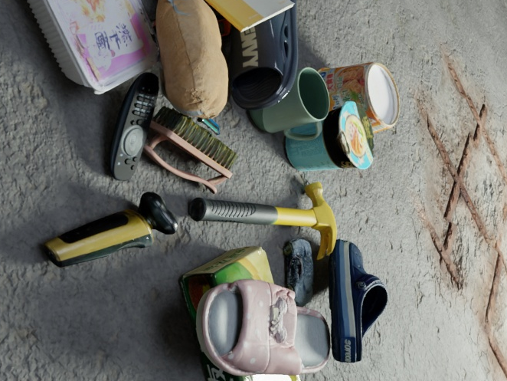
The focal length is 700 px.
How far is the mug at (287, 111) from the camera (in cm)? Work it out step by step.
Edge pixels: (257, 127), (322, 77)
True span across the view ≈ 12.9 cm
Span in pixels = √((322 − 257)² + (127 − 77)²) = 82 px
Distance = focal length × true span ÷ span in pixels = 700 × 12.9 ÷ 82 = 110.1 cm
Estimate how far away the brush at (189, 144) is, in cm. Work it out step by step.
Edge pixels: (150, 123), (232, 174)
True span across the view ≈ 12.9 cm
Span in pixels = √((232 − 150)² + (174 − 123)²) = 97 px
Distance = focal length × true span ÷ span in pixels = 700 × 12.9 ÷ 97 = 93.1 cm
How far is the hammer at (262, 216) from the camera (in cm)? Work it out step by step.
Edge pixels: (193, 219), (327, 203)
True span across the view ≈ 20.1 cm
Span in pixels = √((327 − 193)² + (219 − 203)²) = 135 px
Distance = focal length × true span ÷ span in pixels = 700 × 20.1 ÷ 135 = 104.2 cm
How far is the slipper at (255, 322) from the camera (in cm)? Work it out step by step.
Edge pixels: (195, 327), (329, 328)
True span across the view ≈ 17.0 cm
Span in pixels = √((329 − 195)² + (328 − 327)²) = 134 px
Distance = focal length × true span ÷ span in pixels = 700 × 17.0 ÷ 134 = 88.8 cm
